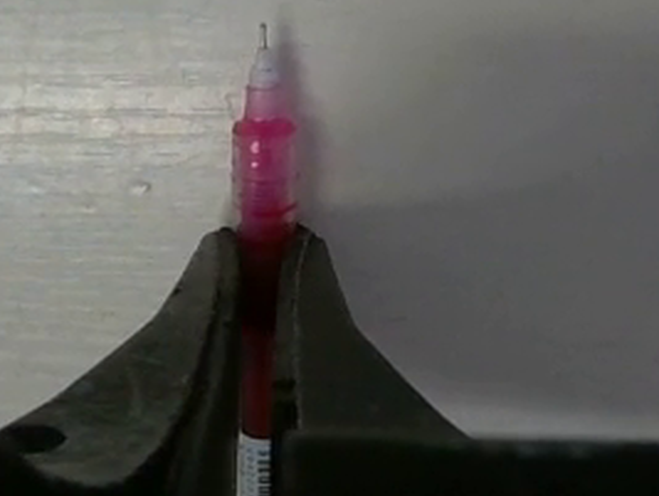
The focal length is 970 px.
Estimate the camera's range to pixel (327, 287). 12.2 cm
Estimate the camera's range to pixel (331, 132). 14.3 cm
Estimate the camera's range to pixel (455, 3). 13.3 cm
Estimate the camera's range to pixel (139, 107). 14.4 cm
